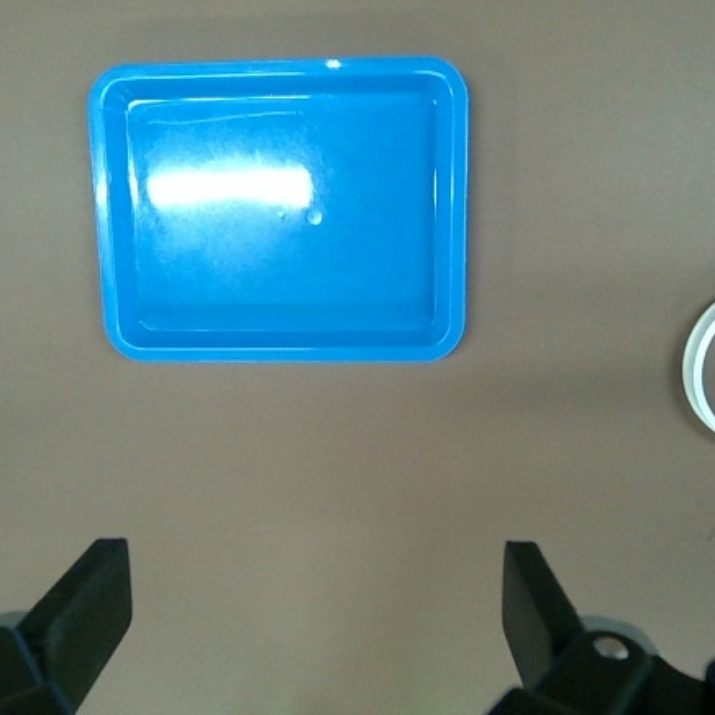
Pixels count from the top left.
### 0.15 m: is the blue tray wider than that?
yep

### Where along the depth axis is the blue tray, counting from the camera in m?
about 0.590 m

